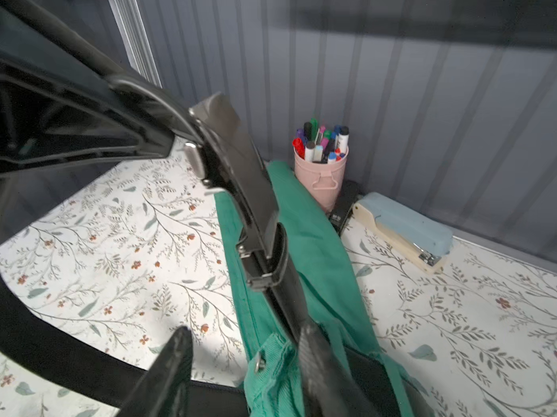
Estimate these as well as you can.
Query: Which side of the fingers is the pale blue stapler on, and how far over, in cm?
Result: 25.4 centimeters right
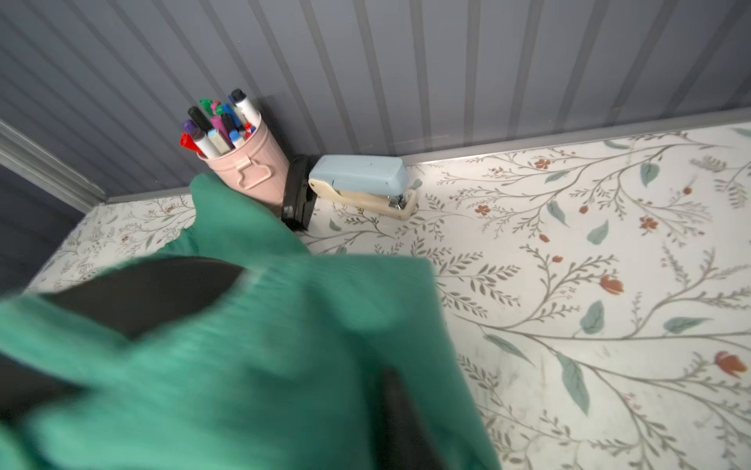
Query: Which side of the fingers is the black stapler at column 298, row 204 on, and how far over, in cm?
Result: 9.0 centimeters left
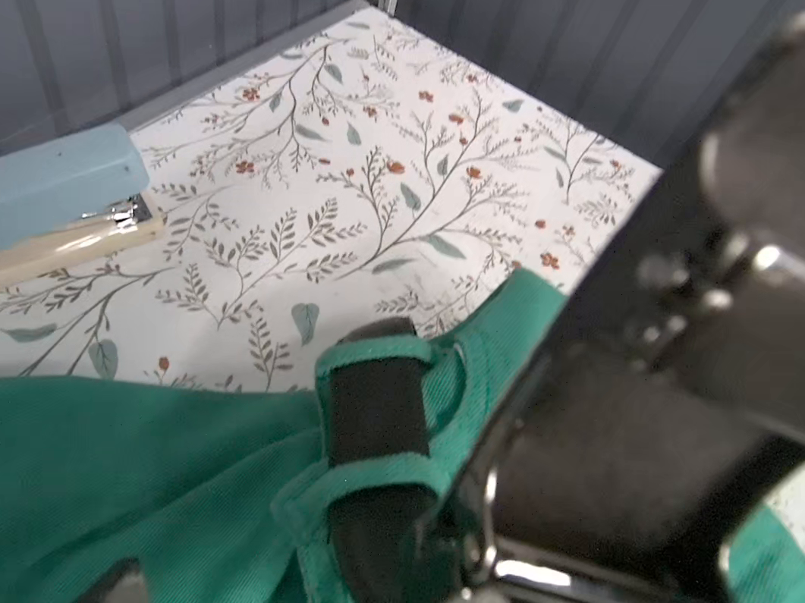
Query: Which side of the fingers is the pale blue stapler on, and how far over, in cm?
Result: 19.2 centimeters left
